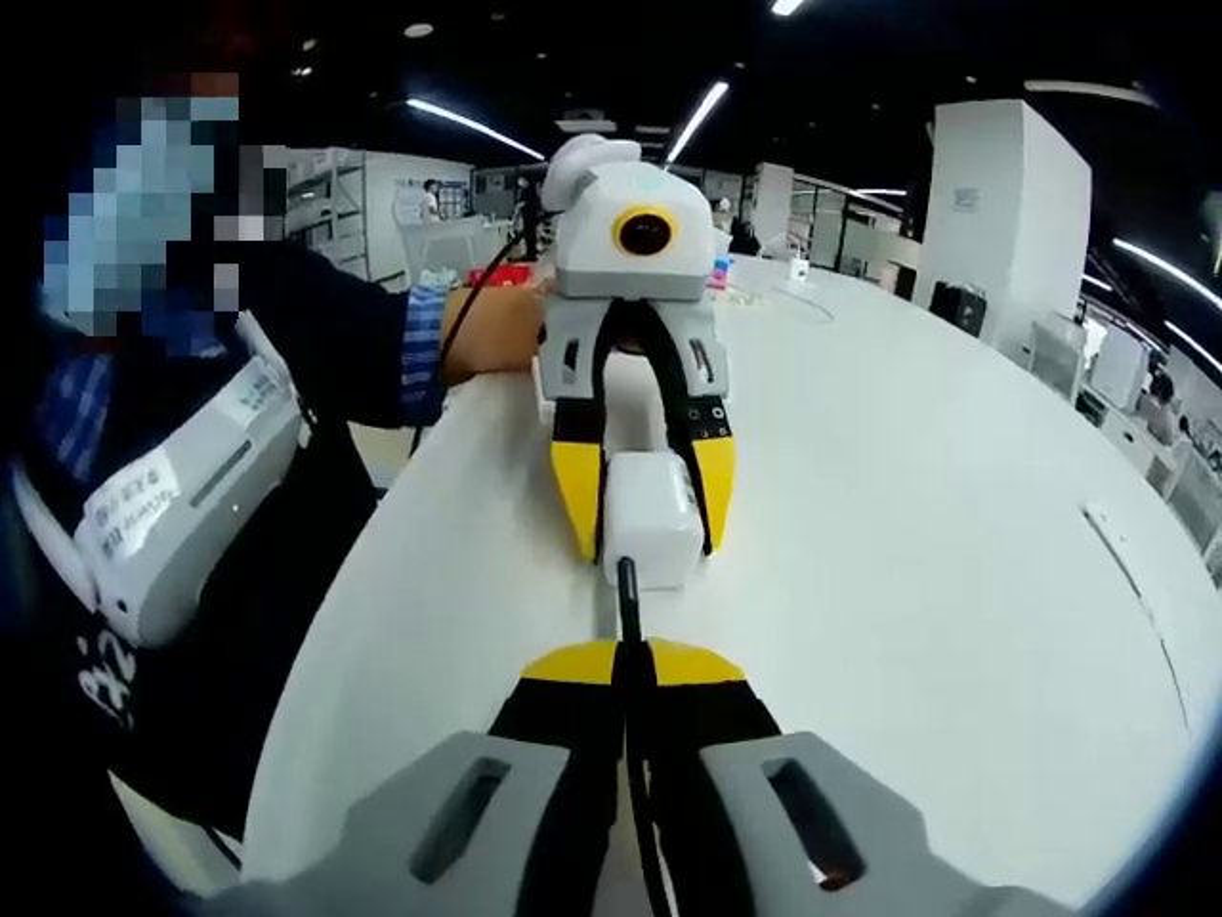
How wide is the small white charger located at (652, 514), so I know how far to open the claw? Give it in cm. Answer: 3.6 centimeters.
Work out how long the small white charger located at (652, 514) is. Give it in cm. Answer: 5.6 centimeters.
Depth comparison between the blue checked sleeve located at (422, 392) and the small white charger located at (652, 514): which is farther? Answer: The blue checked sleeve.
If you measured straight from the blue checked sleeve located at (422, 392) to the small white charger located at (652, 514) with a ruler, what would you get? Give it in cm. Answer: 26.2 centimeters.
